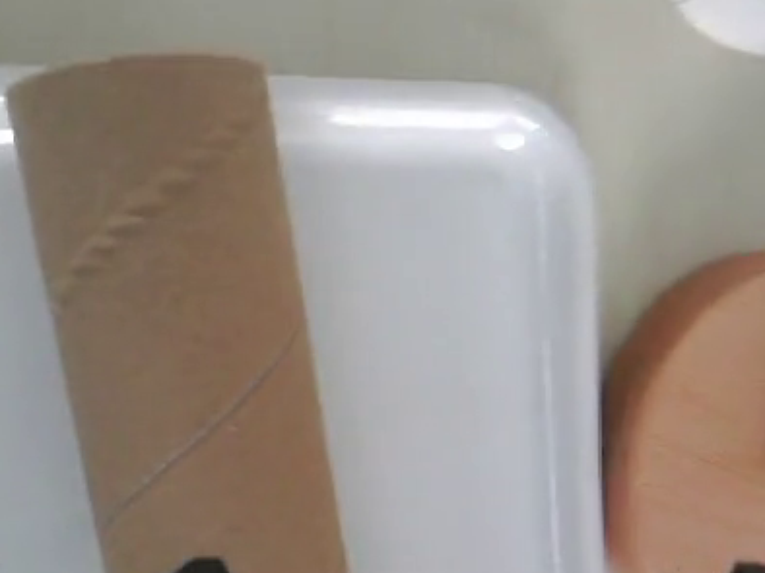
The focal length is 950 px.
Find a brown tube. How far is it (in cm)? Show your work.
Location: (150, 152)
Endpoints: (91, 497), (324, 458)
Apparent size = √((324 - 91)² + (497 - 458)²) = 236 px
Real size ≈ 4.7 cm
Distance from the camera = focal length · real size / apparent size = 950 · 4.7 / 236 = 18.9 cm
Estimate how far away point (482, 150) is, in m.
0.266
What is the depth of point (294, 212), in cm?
24.7
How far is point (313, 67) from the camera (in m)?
0.246
